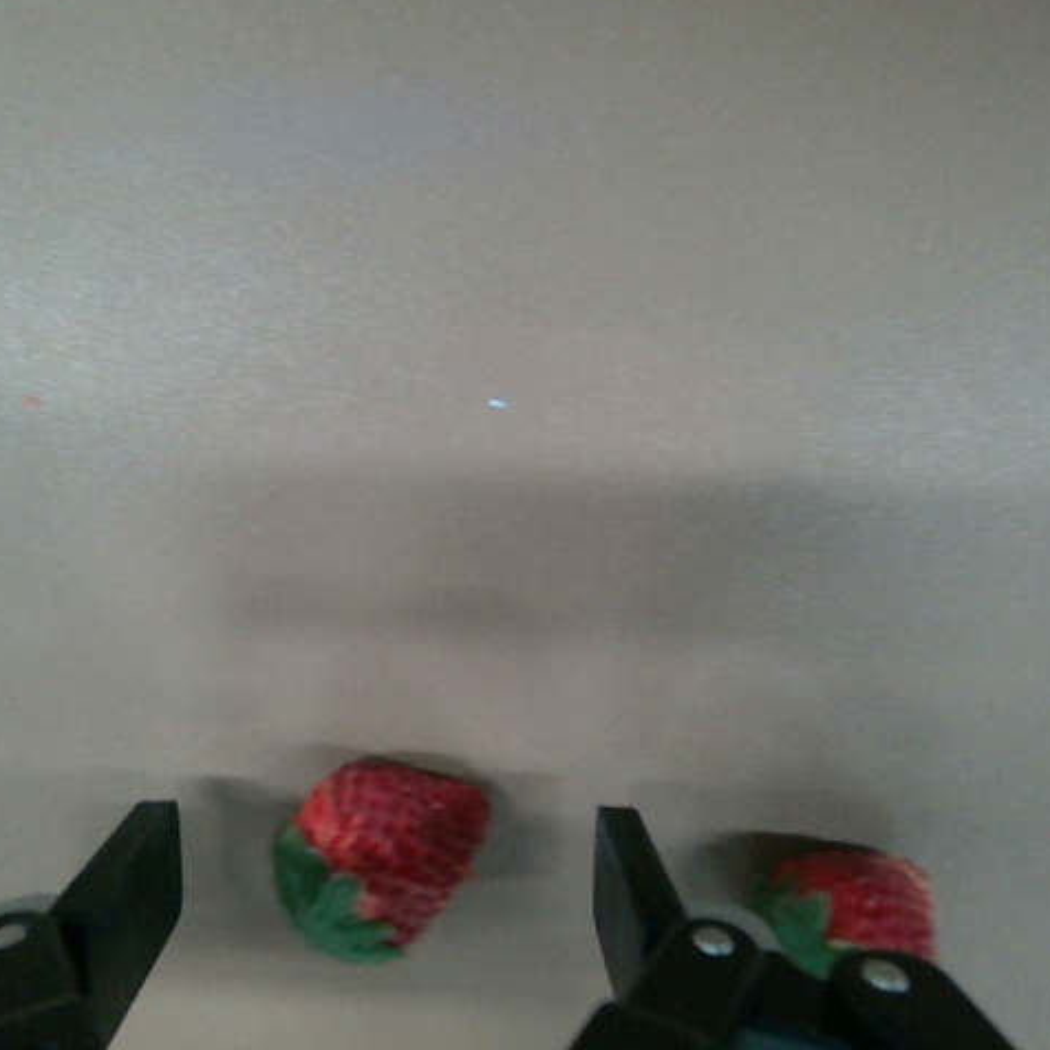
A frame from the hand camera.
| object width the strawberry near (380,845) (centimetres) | 3.4 |
